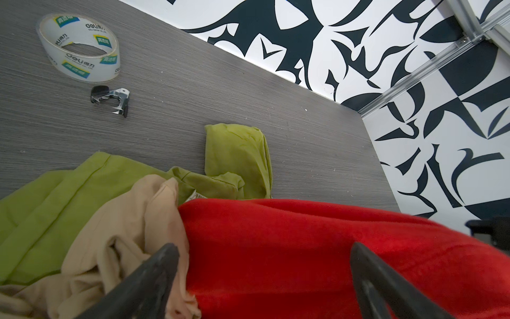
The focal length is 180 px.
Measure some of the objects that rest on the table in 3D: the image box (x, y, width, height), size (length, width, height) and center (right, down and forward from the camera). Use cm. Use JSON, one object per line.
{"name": "clear tape roll", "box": [36, 14, 84, 68], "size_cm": [8.9, 8.7, 4.9], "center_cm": [-27.6, -16.3, 29.2]}

